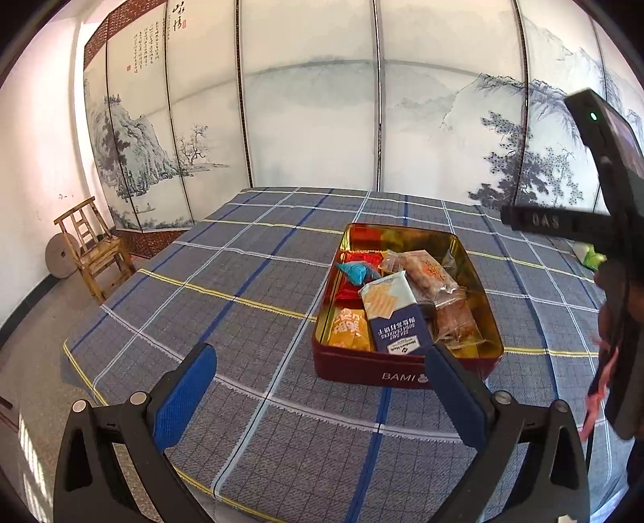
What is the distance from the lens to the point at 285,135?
778 mm

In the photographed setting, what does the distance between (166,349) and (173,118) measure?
3.918ft

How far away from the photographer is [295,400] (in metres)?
0.202

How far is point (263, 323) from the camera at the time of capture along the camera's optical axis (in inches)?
11.07

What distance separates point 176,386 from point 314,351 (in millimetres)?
144

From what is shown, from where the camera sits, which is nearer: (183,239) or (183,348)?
(183,348)

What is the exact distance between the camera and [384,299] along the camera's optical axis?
0.856ft

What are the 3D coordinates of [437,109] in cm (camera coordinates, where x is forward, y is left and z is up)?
(58.2, -36.1, 50.8)

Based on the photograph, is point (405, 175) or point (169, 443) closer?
point (169, 443)

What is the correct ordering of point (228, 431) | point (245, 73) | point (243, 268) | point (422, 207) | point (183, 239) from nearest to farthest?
point (228, 431) < point (243, 268) < point (183, 239) < point (422, 207) < point (245, 73)

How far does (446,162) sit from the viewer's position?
672 millimetres

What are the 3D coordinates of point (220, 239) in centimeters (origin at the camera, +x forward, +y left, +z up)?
(46.6, 20.1, 6.8)

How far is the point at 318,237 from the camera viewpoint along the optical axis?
449 mm

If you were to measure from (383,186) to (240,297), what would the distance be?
664mm

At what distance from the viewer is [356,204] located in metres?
0.582

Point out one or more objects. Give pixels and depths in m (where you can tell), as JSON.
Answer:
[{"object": "green snack", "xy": [592, 256]}, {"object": "wooden chair", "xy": [95, 246]}, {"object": "red tin", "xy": [372, 374], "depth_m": 0.199}, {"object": "blue-and-white cracker pack", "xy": [393, 310], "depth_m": 0.246}]

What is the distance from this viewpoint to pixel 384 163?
29.42 inches

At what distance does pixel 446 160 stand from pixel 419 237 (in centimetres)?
50.2
